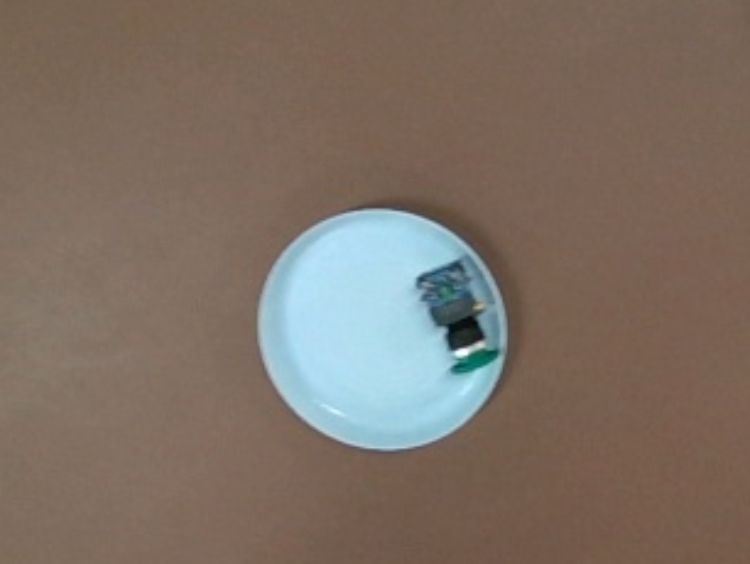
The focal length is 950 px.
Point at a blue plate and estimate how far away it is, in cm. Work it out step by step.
Pixel: (354, 351)
Edges: (258, 329), (506, 329)
Size in the image = 506 − 258 = 248 px
True size ≈ 18.6 cm
Distance = focal length × true size / size in the image = 950 × 18.6 / 248 = 71.2 cm
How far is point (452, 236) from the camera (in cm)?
68.1
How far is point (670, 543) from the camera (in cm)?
75.0
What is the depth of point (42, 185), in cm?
71.5
